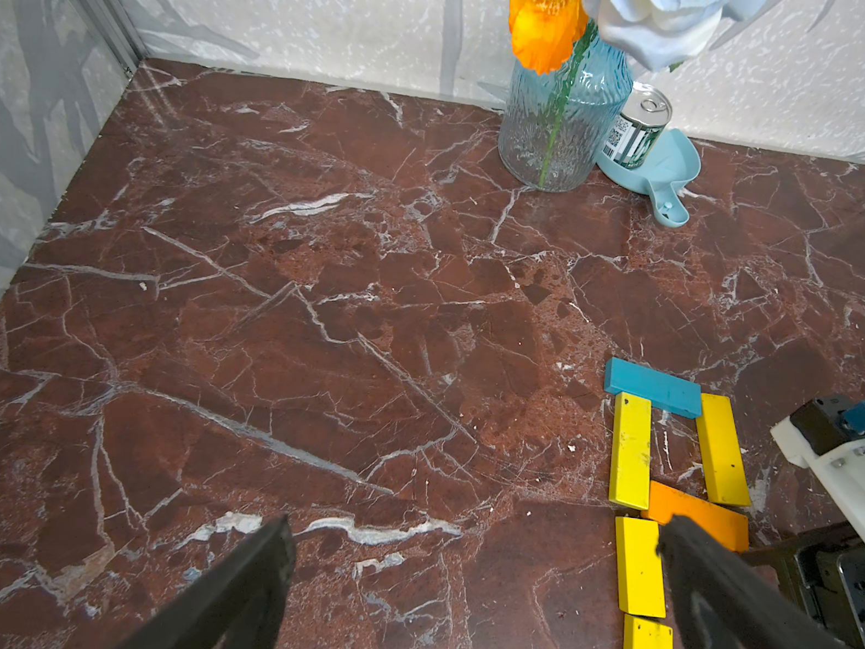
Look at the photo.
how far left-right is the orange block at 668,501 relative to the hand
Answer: I need to move sideways to line up with the orange block at 668,501, and the move is 15.9 centimeters right.
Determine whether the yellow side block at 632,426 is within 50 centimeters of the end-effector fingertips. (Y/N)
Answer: Y.
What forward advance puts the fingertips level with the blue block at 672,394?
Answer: Only counting the approach direction, the blue block at 672,394 is forward of the fingertip plane by 22.1 centimeters.
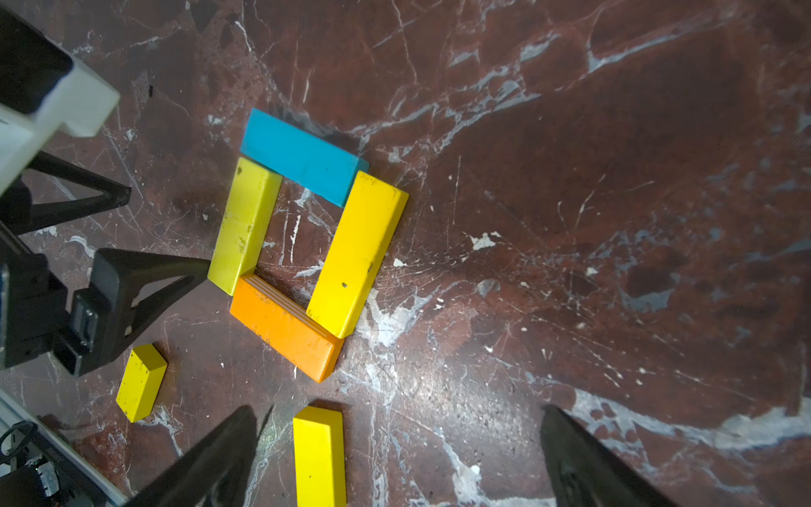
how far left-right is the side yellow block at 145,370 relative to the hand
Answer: I need to move sideways to line up with the side yellow block at 145,370, and the move is 22.0 centimeters left.
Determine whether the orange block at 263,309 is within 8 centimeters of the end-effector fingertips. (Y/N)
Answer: N.
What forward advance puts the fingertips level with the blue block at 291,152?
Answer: Only counting the approach direction, the blue block at 291,152 is forward of the fingertip plane by 12.6 centimeters.
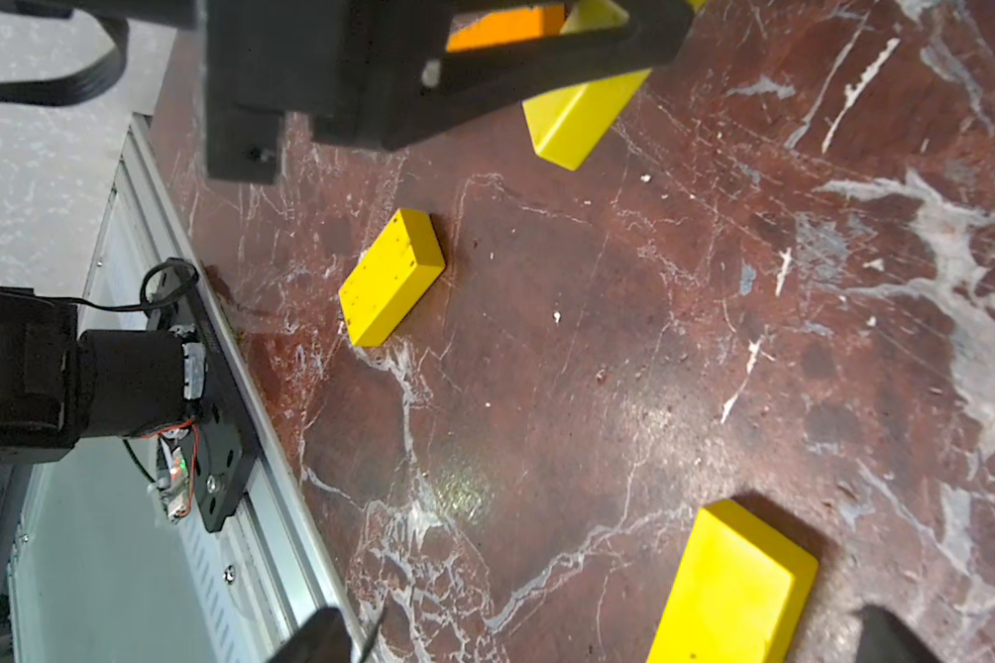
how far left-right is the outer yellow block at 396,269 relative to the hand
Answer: I need to move sideways to line up with the outer yellow block at 396,269, and the move is 8.9 centimeters left.
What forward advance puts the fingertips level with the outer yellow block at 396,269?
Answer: Only counting the approach direction, the outer yellow block at 396,269 is forward of the fingertip plane by 19.5 centimeters.
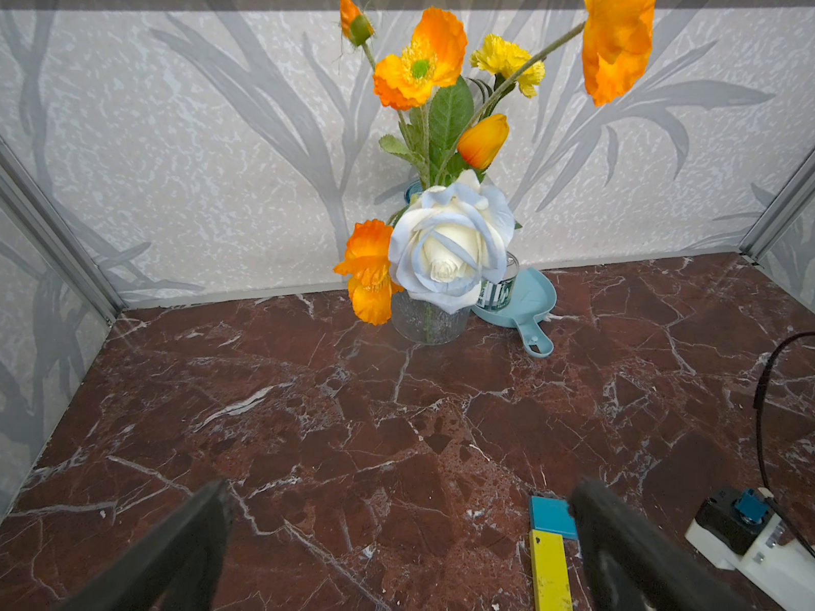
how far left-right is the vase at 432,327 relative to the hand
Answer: I need to move sideways to line up with the vase at 432,327, and the move is 4.5 centimeters right.
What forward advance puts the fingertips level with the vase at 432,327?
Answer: Only counting the approach direction, the vase at 432,327 is forward of the fingertip plane by 36.1 centimeters.
